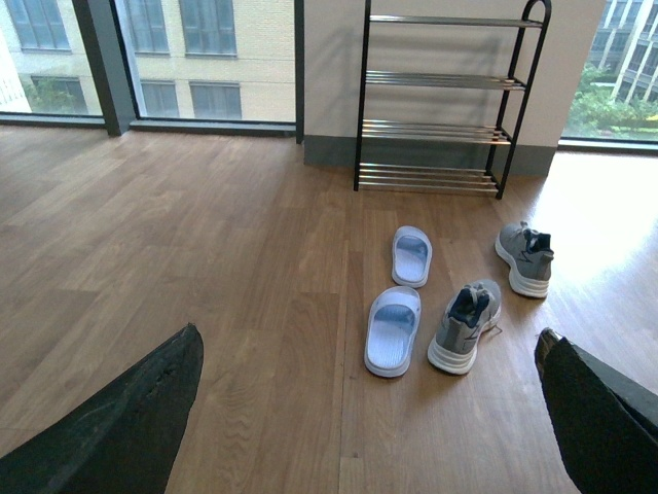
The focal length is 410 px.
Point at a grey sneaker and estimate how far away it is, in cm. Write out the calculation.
Location: (471, 314)
Opposite edges: (445, 313), (480, 333)
Apparent size = √((480 - 445)² + (333 - 313)²) = 40 px
True size ≈ 7.3 cm
Depth = focal length × true size / apparent size = 410 × 7.3 / 40 = 74.8 cm
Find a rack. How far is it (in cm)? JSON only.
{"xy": [371, 175], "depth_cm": 151.7}
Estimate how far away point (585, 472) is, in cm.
8.1
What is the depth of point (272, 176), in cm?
151.0
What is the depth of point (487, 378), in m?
0.746
